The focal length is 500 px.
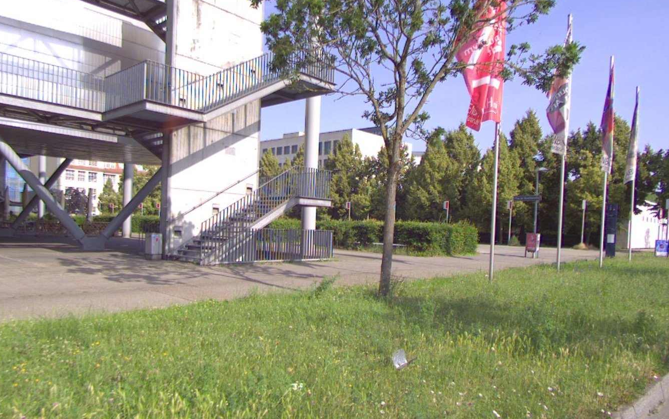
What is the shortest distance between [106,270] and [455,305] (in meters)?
8.74

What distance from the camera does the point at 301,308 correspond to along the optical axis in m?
7.17

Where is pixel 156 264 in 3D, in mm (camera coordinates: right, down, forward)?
(-5284, 1558, 14227)

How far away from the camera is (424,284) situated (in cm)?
1179

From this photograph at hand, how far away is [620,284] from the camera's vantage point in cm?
1263

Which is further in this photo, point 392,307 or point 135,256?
point 135,256

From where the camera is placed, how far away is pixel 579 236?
5021 cm

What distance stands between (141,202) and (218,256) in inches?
268

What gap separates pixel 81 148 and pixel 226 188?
661cm

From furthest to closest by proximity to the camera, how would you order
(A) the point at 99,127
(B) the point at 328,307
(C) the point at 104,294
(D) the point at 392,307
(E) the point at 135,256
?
(E) the point at 135,256, (A) the point at 99,127, (C) the point at 104,294, (D) the point at 392,307, (B) the point at 328,307

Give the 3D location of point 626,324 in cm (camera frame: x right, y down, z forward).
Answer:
(400, 154, 733)

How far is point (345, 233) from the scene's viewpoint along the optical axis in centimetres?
2727

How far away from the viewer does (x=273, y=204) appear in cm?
1784

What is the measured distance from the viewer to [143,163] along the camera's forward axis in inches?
933

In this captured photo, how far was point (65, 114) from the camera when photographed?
1336cm

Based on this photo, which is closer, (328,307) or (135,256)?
(328,307)

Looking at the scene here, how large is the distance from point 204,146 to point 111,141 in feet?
13.4

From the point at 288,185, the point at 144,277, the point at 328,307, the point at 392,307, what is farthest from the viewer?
the point at 288,185

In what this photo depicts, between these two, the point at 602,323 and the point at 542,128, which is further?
the point at 542,128

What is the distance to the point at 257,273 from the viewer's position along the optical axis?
1332 centimetres

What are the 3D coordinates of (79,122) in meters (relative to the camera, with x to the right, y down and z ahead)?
(-7.79, -2.57, 14.54)

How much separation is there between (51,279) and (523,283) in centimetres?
1120

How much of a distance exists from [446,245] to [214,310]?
1887 cm
